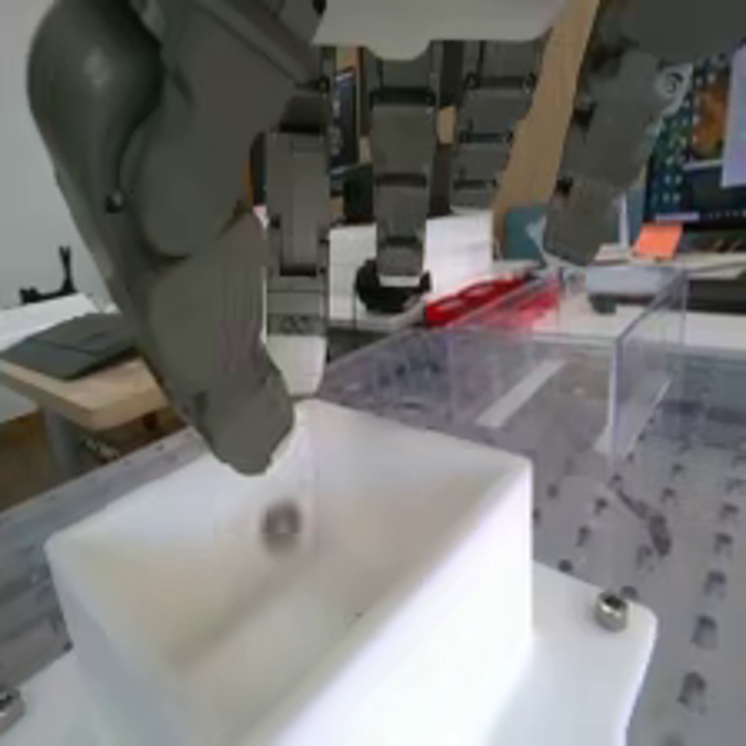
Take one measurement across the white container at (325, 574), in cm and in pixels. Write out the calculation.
True size ≈ 14.3 cm
Opposite edges: (54, 574), (531, 574)
Apparent size = 531 − 54 = 477 px
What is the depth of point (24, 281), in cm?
247.5
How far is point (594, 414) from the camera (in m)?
0.277
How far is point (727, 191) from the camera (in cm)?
87.5
